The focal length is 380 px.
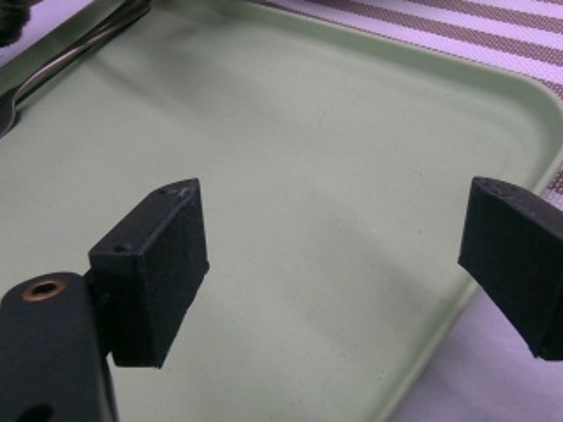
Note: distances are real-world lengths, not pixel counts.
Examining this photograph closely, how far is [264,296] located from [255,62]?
0.155 meters

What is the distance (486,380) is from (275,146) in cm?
13.6

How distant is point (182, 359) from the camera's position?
150 millimetres

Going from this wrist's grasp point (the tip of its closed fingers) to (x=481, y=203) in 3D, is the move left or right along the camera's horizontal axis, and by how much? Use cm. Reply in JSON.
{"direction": "right", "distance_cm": 3.3}

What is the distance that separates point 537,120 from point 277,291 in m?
0.130

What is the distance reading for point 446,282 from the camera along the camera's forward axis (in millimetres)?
134

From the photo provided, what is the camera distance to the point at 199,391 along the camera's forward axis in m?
0.141

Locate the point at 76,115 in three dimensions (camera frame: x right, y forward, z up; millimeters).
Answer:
(-140, 270, 66)

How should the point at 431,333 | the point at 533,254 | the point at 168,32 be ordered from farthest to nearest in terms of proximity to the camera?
the point at 168,32
the point at 431,333
the point at 533,254

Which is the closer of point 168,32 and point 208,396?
point 208,396

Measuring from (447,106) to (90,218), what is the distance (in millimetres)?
190

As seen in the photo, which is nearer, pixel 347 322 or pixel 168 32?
pixel 347 322

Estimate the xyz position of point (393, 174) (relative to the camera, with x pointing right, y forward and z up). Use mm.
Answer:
(49, 165, 16)

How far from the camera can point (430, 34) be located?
0.211m

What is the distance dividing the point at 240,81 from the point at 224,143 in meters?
0.050

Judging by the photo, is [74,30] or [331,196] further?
[74,30]

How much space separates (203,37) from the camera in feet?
0.904

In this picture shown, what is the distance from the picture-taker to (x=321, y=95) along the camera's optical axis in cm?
20.6

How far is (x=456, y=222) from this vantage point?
144 mm

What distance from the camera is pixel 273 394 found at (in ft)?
0.434

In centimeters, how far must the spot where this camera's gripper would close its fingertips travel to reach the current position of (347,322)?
4.4

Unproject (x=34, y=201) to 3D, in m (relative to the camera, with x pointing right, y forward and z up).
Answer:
(-0.144, 0.232, 0.006)

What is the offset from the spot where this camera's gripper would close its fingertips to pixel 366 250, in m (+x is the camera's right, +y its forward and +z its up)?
(0.018, 0.039, -0.009)

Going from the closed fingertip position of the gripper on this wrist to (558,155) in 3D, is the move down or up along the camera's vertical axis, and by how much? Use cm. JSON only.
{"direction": "up", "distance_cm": 2.7}

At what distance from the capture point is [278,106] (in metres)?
0.212

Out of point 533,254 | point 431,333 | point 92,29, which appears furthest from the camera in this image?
point 92,29

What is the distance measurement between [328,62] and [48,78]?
0.749 feet
